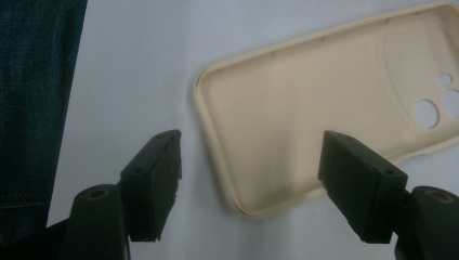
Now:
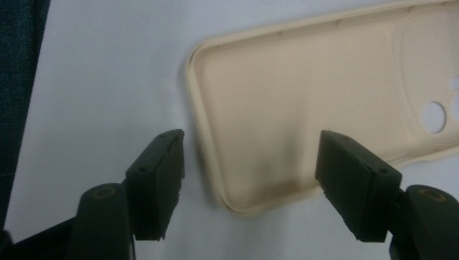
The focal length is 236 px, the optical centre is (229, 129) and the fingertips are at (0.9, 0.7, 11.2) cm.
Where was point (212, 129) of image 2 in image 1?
[220, 141]
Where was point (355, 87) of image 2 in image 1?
[346, 92]
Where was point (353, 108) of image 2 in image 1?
[346, 112]
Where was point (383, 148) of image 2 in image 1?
[382, 146]
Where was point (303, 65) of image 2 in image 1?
[296, 78]
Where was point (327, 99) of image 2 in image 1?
[320, 105]
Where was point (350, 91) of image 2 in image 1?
[341, 97]
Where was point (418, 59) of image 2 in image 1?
[402, 63]
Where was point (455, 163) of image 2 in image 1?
[455, 155]
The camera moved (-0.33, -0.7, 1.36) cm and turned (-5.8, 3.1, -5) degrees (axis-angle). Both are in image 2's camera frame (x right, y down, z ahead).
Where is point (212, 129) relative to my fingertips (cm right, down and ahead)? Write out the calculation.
Match in image 1: (220, 141)
Lens distortion: small
With the camera's turn undone = (220, 141) rotated by (5.8, -3.1, 5) degrees = (207, 116)
Disparity in y = 116 − 129 = -13 px
Pixels from centre = 116 − 129 = -13 px
Depth = (focal length × move down − pixels from centre × move ahead) / disparity = (236 × (-0.7) − (-13) × 1.36) / (-13) = (-165.2 − (-17.68)) / (-13) = -147.52 / (-13) = 11.3 cm
Right of the camera = (x − centre x) × depth / focal length = (212 − 229) × 11.3 / 236 = -0.8 cm
Down from the camera = (y − centre y) × depth / focal length = (129 − 129) × 11.3 / 236 = 0.0 cm
Offset = (right, down, depth) − fingertips = (-0.8, 0.0, 11.3) − (0.9, 0.7, 11.2) = (-1.7, -0.7, 0.1) cm
Between the fingers? yes
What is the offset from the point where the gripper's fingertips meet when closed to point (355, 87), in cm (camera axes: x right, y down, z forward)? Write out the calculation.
Match in image 1: (346, 92)
Lens distortion: small
With the camera's turn undone = (346, 92) rotated by (5.8, -3.1, 5) degrees = (336, 78)
Disparity in x = 336 − 355 = -19 px
Pixels from centre = 336 − 229 = 107 px
Depth = (focal length × move right − pixels from centre × move ahead) / disparity = (236 × (-0.33) − 107 × 1.36) / (-19) = (-77.88 − 145.52) / (-19) = -223.4 / (-19) = 11.8 cm
Right of the camera = (x − centre x) × depth / focal length = (355 − 229) × 11.8 / 236 = 6.3 cm
Down from the camera = (y − centre y) × depth / focal length = (87 − 129) × 11.8 / 236 = -2.1 cm
Offset = (right, down, depth) − fingertips = (6.3, -2.1, 11.8) − (0.9, 0.7, 11.2) = (5.4, -2.8, 0.6) cm
Between the fingers? no
